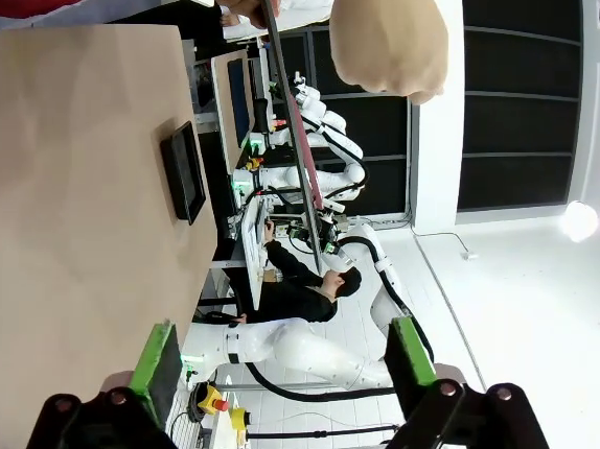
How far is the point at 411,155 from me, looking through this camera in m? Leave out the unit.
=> 4.92
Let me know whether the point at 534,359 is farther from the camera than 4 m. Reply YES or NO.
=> NO
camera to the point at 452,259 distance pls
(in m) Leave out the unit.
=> 4.62
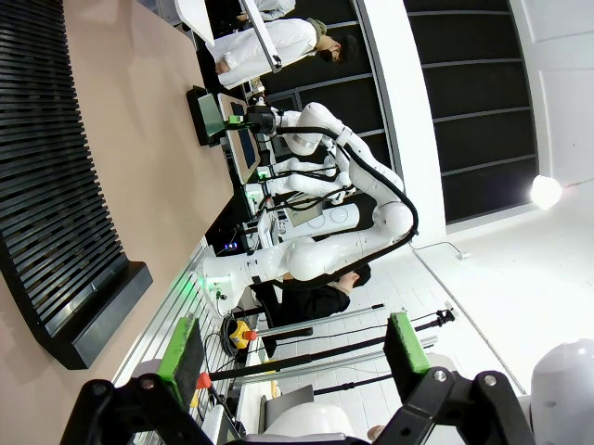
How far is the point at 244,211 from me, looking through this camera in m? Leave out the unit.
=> 2.14
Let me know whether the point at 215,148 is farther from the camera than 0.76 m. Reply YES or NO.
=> YES
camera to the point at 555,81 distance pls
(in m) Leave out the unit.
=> 3.81
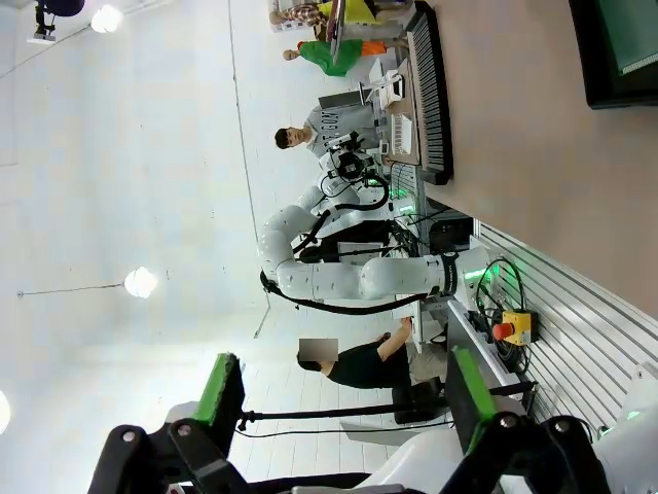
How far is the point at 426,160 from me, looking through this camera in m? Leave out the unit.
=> 1.07
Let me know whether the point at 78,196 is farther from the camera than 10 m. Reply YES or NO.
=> NO
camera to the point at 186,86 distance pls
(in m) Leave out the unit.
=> 4.81
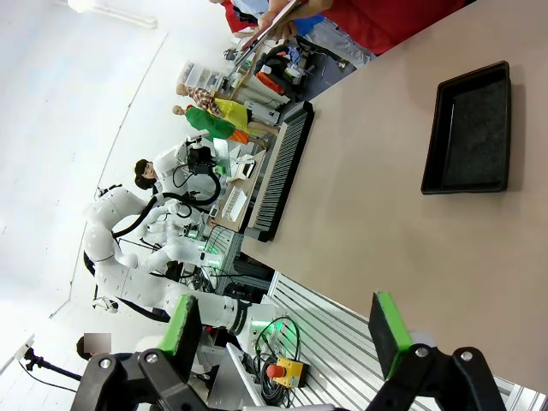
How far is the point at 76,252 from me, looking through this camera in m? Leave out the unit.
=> 4.67
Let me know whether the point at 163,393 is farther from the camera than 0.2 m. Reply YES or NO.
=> NO
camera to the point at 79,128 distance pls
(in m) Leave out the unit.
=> 4.40
